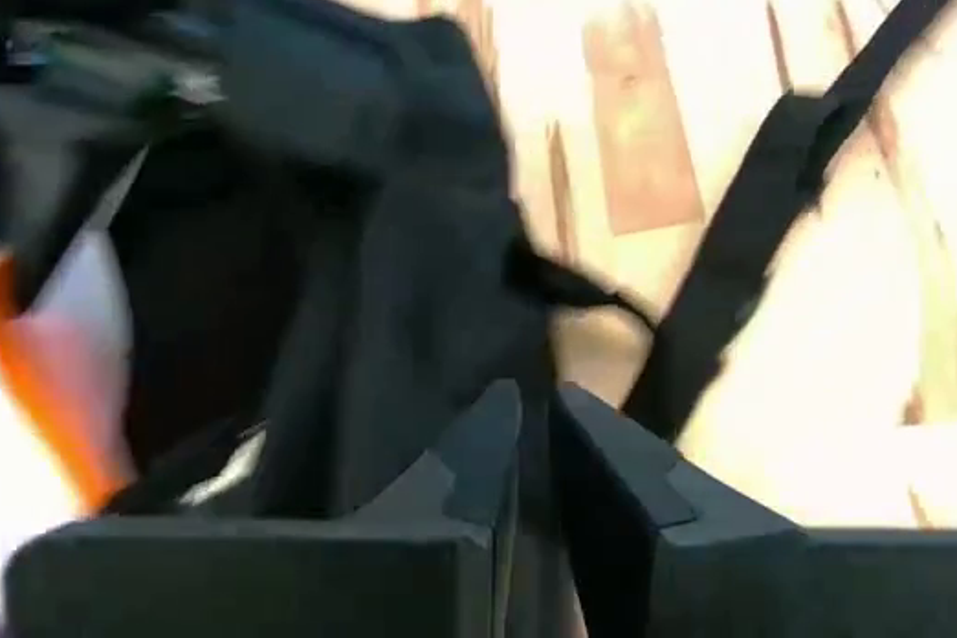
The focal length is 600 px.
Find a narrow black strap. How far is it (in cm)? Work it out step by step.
Pixel: (811, 123)
Endpoints: (742, 163), (811, 206)
Size in the image = sqrt((811 - 742)**2 + (206 - 163)**2) = 81 px
Actual size ~ 3.8 cm
Distance from the camera = focal length * actual size / size in the image = 600 * 3.8 / 81 = 28.1 cm
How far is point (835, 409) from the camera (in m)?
0.238
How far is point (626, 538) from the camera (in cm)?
6.8
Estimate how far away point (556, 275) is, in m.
0.258
